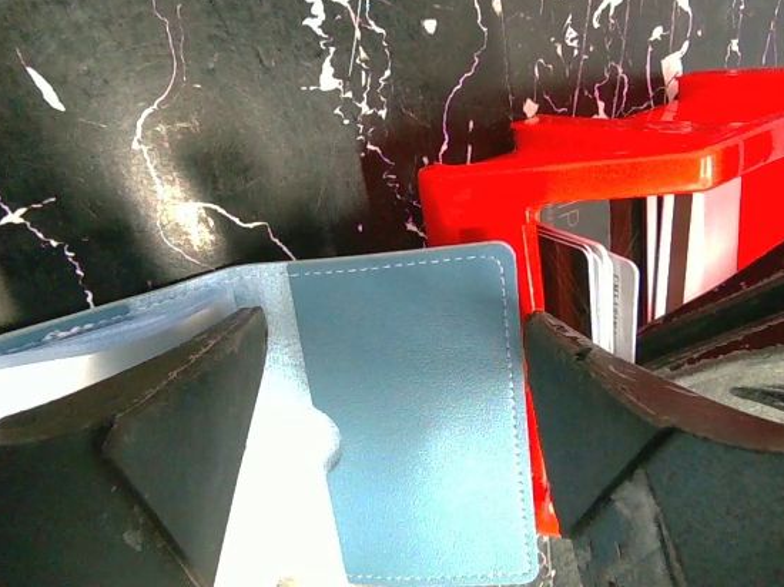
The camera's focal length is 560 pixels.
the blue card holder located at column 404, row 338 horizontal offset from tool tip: right 3mm
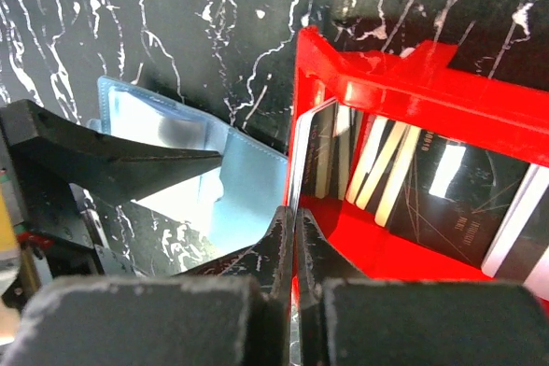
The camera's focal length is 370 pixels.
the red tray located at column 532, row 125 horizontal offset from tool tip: right 57mm
